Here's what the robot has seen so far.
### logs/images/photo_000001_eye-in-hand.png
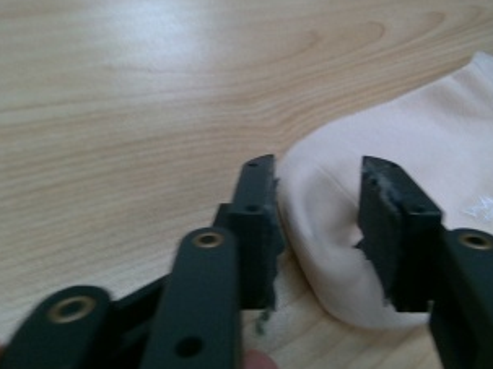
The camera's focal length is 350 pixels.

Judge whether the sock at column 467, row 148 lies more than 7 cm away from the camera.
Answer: Yes.
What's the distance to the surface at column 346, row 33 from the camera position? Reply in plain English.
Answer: The camera is 18 cm from the surface at column 346, row 33.
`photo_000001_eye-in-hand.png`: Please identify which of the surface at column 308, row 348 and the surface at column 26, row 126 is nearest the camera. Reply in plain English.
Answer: The closer one is the surface at column 308, row 348.
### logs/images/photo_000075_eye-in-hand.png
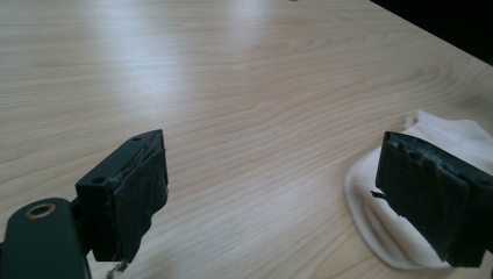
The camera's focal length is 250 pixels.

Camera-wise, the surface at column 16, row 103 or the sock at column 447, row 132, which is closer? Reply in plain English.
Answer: Should be the surface at column 16, row 103.
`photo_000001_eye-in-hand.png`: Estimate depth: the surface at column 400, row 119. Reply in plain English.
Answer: Roughly 14 cm from the viewpoint.
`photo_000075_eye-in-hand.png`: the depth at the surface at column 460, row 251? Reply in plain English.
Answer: About 7 cm.
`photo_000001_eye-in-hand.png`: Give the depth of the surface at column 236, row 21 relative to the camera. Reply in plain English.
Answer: Close to 17 cm.
